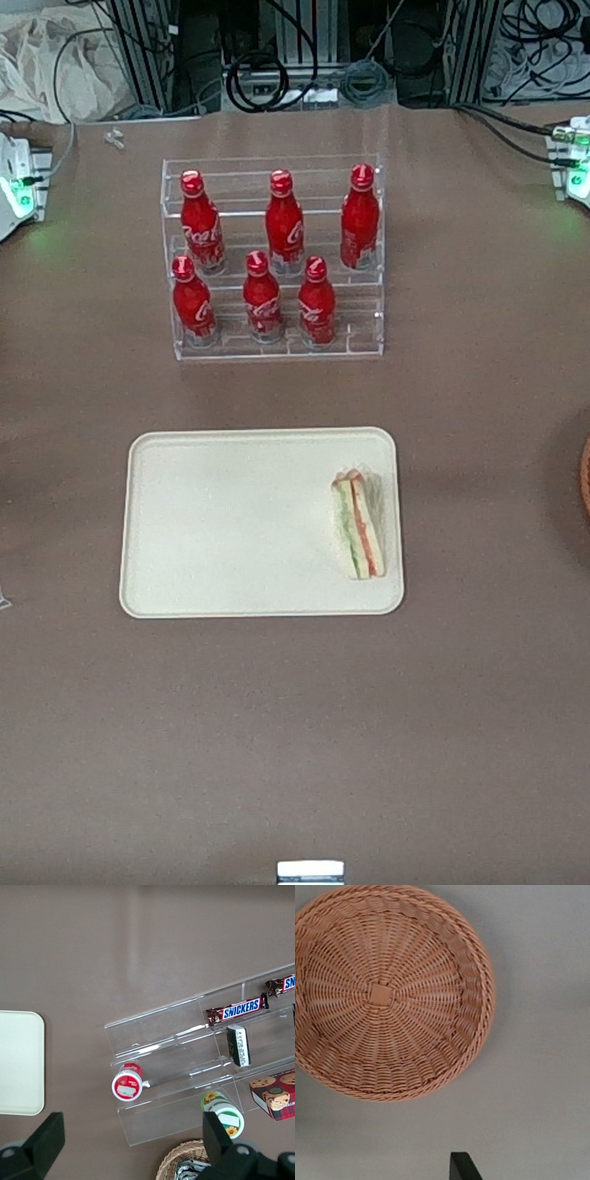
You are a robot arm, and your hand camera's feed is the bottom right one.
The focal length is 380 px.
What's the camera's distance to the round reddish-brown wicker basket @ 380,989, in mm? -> 505 mm.
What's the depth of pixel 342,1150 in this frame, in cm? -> 62.6 cm.
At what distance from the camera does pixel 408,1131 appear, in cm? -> 61.7 cm.
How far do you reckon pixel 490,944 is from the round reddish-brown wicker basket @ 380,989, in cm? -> 15.8 cm.
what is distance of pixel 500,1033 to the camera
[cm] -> 55.9 cm.
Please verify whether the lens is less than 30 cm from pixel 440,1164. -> No.
